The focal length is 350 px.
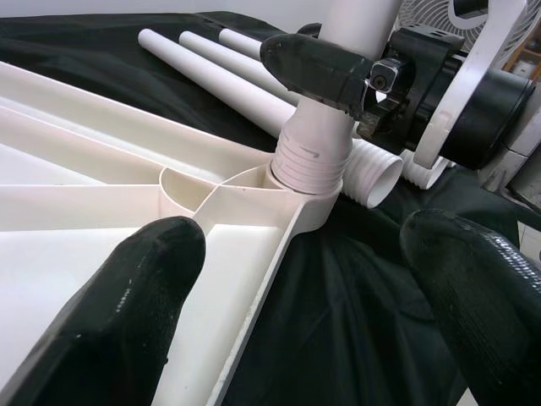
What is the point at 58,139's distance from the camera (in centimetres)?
24.9

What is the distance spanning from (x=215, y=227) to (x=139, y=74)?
0.877 feet

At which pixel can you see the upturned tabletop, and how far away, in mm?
(101,169), 247 mm

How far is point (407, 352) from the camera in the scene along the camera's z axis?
0.619 ft

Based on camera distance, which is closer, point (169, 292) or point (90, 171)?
point (169, 292)

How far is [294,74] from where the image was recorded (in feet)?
0.615

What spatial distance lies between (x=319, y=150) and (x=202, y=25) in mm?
541

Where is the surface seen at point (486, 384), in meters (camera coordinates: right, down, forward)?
(0.040, 0.035, 0.064)

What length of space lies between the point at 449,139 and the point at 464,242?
0.322ft

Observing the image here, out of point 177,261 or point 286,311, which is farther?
point 286,311

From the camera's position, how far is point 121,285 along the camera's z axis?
0.201ft

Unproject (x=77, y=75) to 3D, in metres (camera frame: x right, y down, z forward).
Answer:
(-0.211, -0.137, 0.361)

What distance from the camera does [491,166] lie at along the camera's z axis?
6.33 inches

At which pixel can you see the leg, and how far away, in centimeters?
[317, 127], 21.3 centimeters

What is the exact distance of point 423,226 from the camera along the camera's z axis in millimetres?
89

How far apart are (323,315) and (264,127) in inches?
8.20

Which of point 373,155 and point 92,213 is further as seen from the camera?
point 373,155

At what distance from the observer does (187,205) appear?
0.771 feet

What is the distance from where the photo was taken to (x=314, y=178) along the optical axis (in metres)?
0.234
